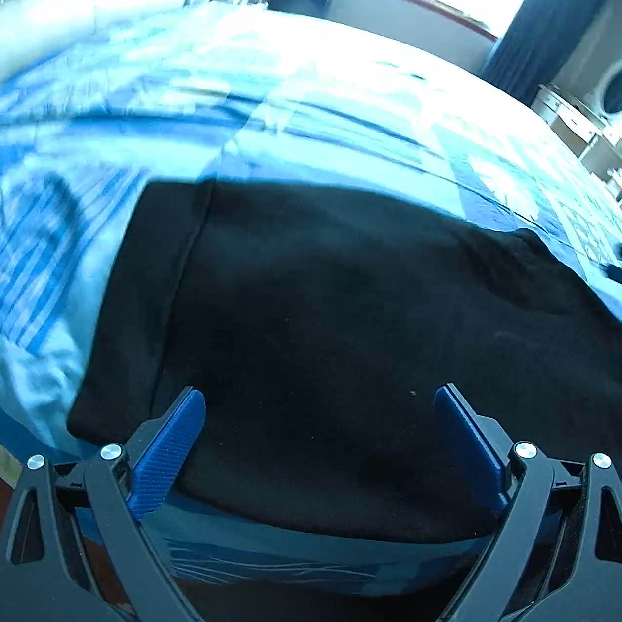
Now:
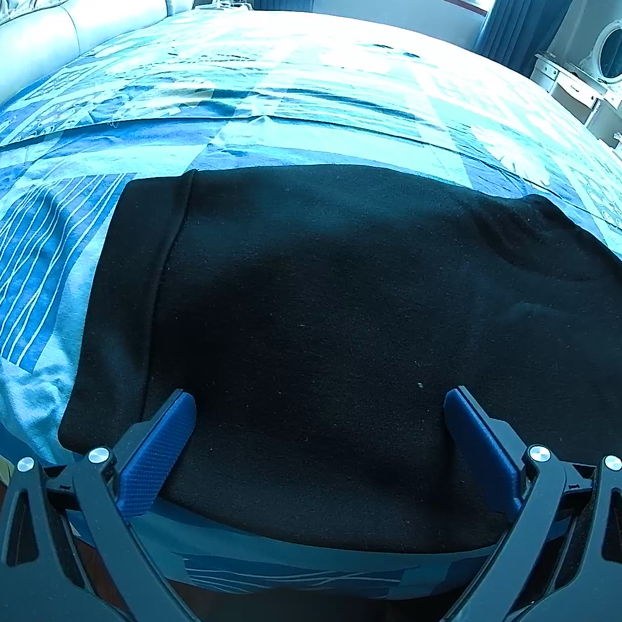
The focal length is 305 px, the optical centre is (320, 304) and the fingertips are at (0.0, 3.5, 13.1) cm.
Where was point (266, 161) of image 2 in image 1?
[278, 174]
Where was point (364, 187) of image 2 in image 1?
[368, 210]
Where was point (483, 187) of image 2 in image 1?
[476, 218]
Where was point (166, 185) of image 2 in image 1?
[187, 188]
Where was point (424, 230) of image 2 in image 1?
[420, 256]
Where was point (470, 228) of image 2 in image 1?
[462, 257]
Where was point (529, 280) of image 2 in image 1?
[512, 310]
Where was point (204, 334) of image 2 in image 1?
[221, 331]
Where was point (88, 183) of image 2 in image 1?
[101, 171]
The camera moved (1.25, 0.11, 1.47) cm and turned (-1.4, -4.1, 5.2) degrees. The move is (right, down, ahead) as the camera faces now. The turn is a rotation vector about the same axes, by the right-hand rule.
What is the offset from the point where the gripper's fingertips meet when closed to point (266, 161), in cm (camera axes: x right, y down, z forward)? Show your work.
Match in image 1: (278, 174)
Lens distortion: large, but it mostly cancels out here
Without the rotation = (278, 174) rotated by (1.4, 4.1, -5.2) degrees = (288, 170)
Shift in x = 288 - 266 = 22 px
Pixels from centre = 288 - 320 = -32 px
Depth = (focal length · move right - pixels from centre · move ahead) / shift = (305 · 1.25 - (-32) · 1.47) / 22 = (381.25 - (-47.04)) / 22 = 428.29 / 22 = 19.5 cm
Right of the camera ≈ -3.8 cm
Down from the camera ≈ -10.1 cm
Offset = (right, down, depth) - fingertips = (-3.8, -10.1, 19.5) - (0.0, 3.5, 13.1) = (-3.8, -13.6, 6.4) cm
Would closing now pinch that exact spot? no
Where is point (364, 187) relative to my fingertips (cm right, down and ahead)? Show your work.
Match in image 1: (368, 210)
Lens distortion: small
Without the rotation = (368, 210) rotated by (1.4, 4.1, -5.2) degrees = (382, 195)
Shift in x = 382 - 364 = 18 px
Pixels from centre = 382 - 320 = 62 px
Depth = (focal length · move right - pixels from centre · move ahead) / shift = (305 · 1.25 - 62 · 1.47) / 18 = (381.25 - 91.14) / 18 = 290.11 / 18 = 16.1 cm
Right of the camera ≈ 2.5 cm
Down from the camera ≈ -6.6 cm
Offset = (right, down, depth) - fingertips = (2.5, -6.6, 16.1) - (0.0, 3.5, 13.1) = (2.5, -10.1, 3.0) cm
Would closing now pinch that exact spot? no
